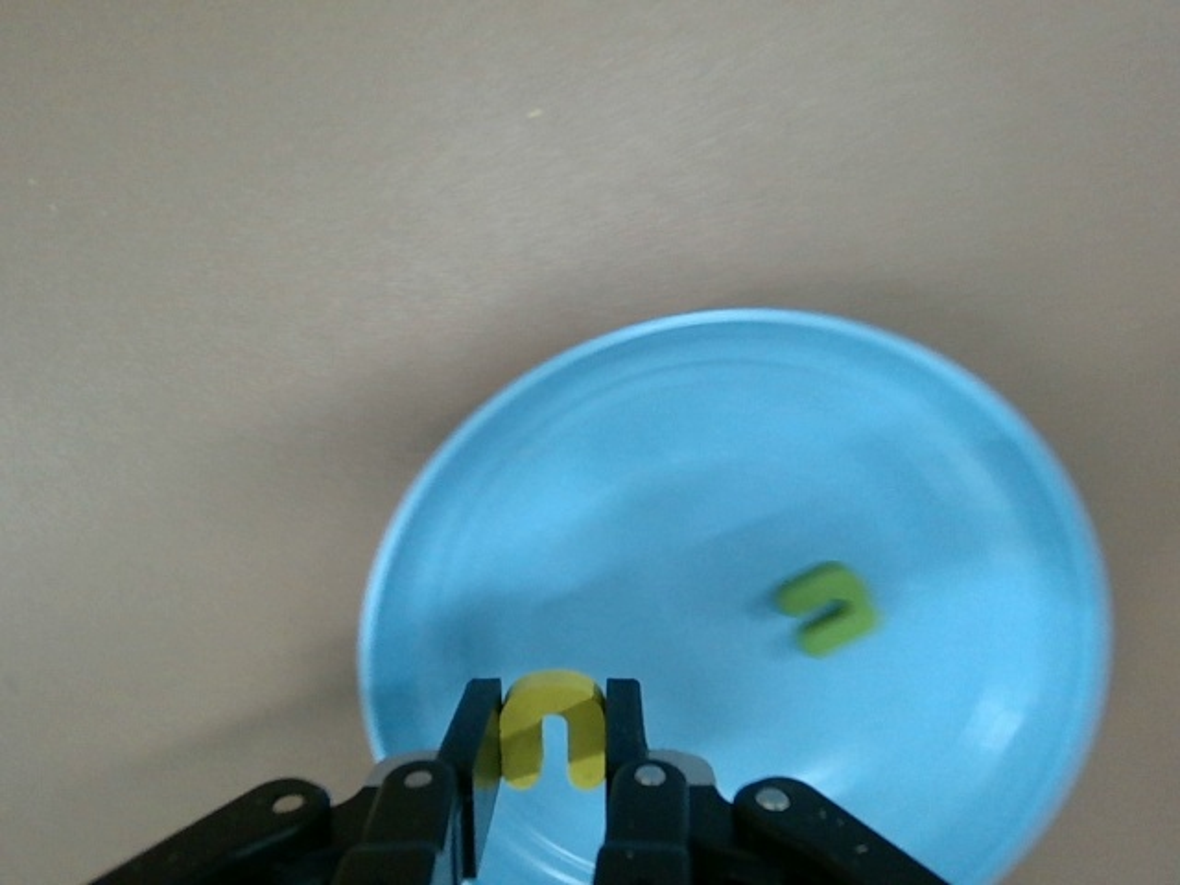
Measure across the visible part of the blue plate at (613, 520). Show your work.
Real span ≈ 18.7 cm
Edges: (410, 492), (1107, 648)
Span in pixels = √((1107 − 410)² + (648 − 492)²) = 714 px
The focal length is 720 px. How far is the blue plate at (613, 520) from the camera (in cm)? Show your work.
Distance from the camera = focal length × real span / span in pixels = 720 × 18.7 / 714 = 18.9 cm
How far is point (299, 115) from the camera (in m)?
0.18
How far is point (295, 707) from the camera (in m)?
0.22
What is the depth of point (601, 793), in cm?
21.2
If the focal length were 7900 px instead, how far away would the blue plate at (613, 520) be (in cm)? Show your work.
Distance from the camera = focal length × real span / span in pixels = 7900 × 18.7 / 714 = 206.9 cm
